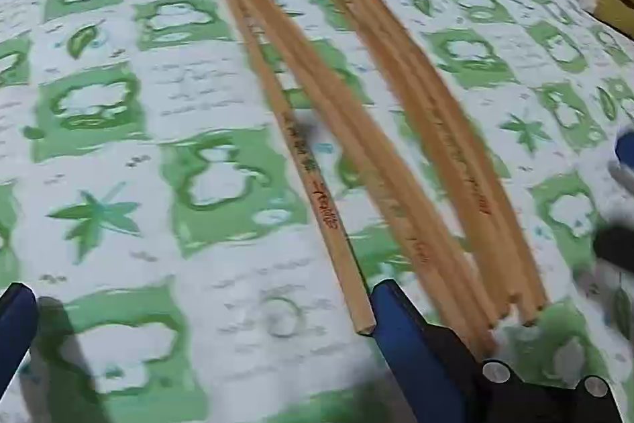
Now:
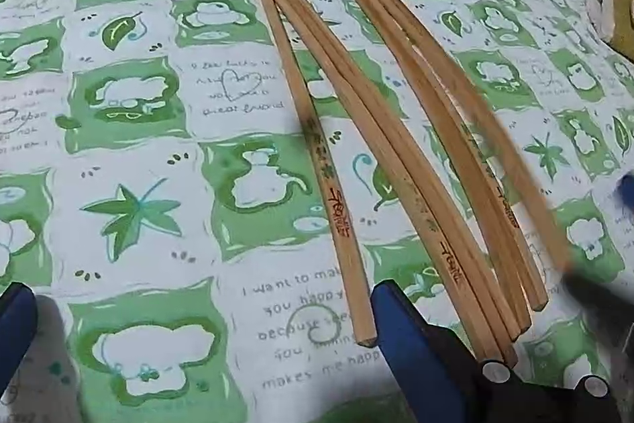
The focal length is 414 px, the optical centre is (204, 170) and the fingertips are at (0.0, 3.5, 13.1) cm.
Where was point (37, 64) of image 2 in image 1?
[6, 79]
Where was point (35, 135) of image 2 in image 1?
[4, 148]
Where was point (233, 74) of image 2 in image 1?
[192, 73]
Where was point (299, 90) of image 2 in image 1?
[263, 84]
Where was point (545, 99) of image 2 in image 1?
[522, 74]
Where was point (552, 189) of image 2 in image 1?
[532, 166]
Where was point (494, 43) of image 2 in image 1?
[467, 21]
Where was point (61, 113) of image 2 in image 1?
[27, 125]
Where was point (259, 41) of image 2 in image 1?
[221, 39]
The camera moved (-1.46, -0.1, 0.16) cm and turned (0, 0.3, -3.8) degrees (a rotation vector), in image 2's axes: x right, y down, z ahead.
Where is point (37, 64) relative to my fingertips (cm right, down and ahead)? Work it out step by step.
In image 1: (6, 79)
Lens distortion: too large to triangulate
Estimated depth ≈ 17.0 cm
Right of the camera ≈ -7.5 cm
Down from the camera ≈ -4.7 cm
Offset = (right, down, depth) - fingertips = (-7.5, -4.7, 17.0) - (0.0, 3.5, 13.1) = (-7.5, -8.2, 3.9) cm
Would closing now pinch that exact spot? no
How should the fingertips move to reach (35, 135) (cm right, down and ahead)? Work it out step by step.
In image 1: (4, 148)
Lens distortion: too large to triangulate
Estimated depth ≈ 14.6 cm
Right of the camera ≈ -6.4 cm
Down from the camera ≈ -1.3 cm
Offset = (right, down, depth) - fingertips = (-6.4, -1.3, 14.6) - (0.0, 3.5, 13.1) = (-6.4, -4.8, 1.5) cm
Would closing now pinch that exact spot? no
